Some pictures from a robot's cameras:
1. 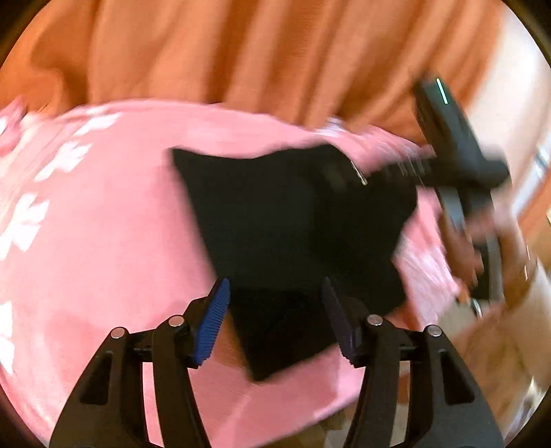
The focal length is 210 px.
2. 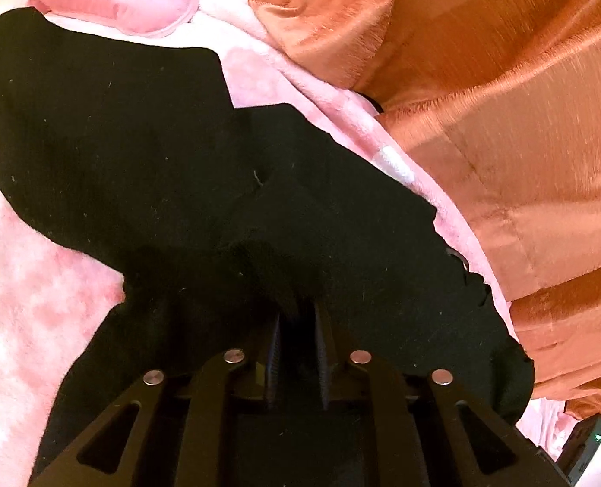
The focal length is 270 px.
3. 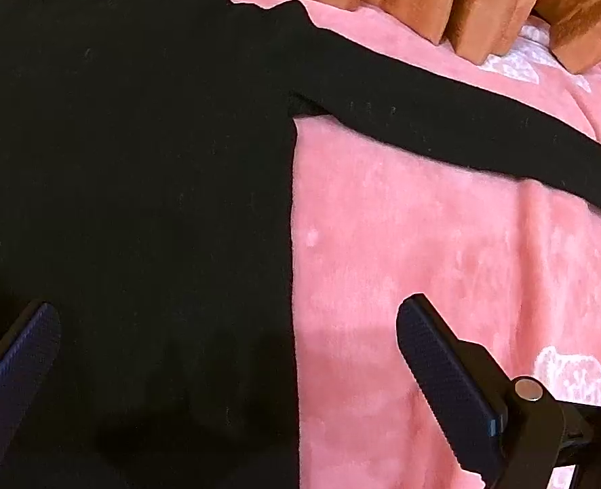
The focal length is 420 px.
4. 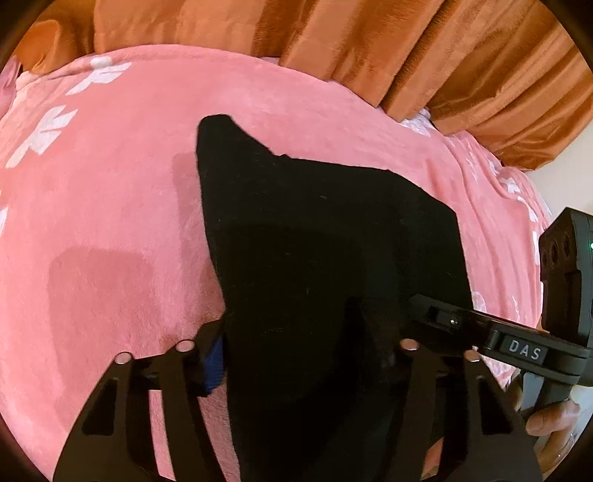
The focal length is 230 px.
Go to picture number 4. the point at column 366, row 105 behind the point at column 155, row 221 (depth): 19.5 cm.
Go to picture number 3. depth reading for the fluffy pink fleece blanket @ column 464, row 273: 26.6 cm.
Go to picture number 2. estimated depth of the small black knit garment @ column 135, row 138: 10.5 cm.
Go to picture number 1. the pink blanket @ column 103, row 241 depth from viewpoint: 16.1 cm.
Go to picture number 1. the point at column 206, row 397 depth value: 11.1 cm.
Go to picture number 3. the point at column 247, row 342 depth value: 21.8 cm.
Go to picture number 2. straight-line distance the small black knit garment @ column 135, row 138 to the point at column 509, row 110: 25.0 cm.
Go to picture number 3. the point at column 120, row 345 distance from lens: 20.1 cm.
